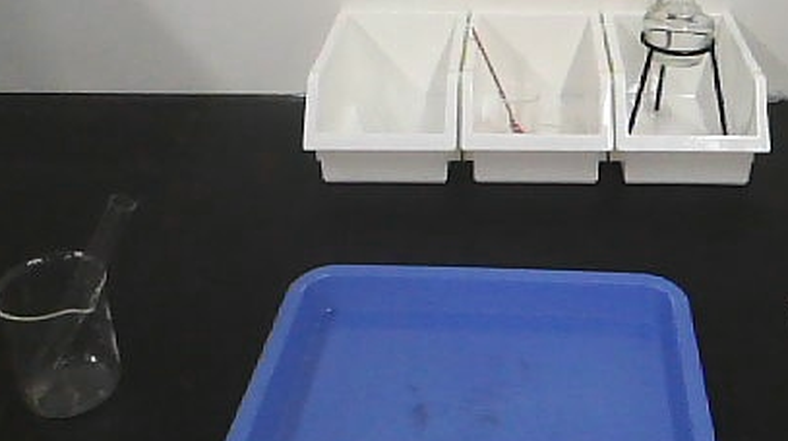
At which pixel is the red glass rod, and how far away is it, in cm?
(500, 86), 114.4 cm
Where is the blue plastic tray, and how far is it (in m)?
(407, 397), 0.725 m
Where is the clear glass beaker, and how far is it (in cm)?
(68, 351), 72.9 cm
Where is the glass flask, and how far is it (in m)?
(680, 26), 1.018 m
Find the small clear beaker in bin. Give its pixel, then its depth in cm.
(504, 111), 111.4 cm
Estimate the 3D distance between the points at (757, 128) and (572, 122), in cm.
22.8
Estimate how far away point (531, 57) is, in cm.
115.1
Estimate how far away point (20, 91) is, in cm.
119.2
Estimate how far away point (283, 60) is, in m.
1.166
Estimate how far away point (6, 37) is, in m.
1.164
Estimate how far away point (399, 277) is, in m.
0.812
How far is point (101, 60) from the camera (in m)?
1.183
